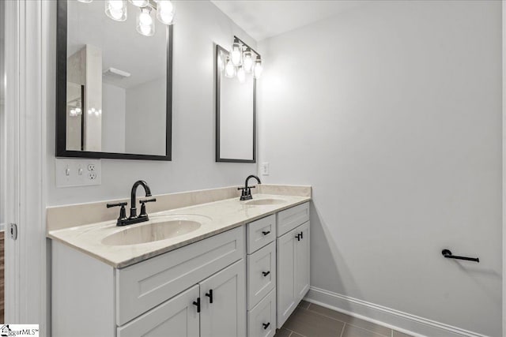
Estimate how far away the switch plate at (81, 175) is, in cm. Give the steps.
Endpoints: (55, 173), (101, 173)
Physical span ≈ 20.8 cm
Span in the image = 101 − 55 = 46 px
Focal length ≈ 230 px
Depth = focal length × physical span / span in the image = 230 × 20.8 / 46 = 104.0 cm
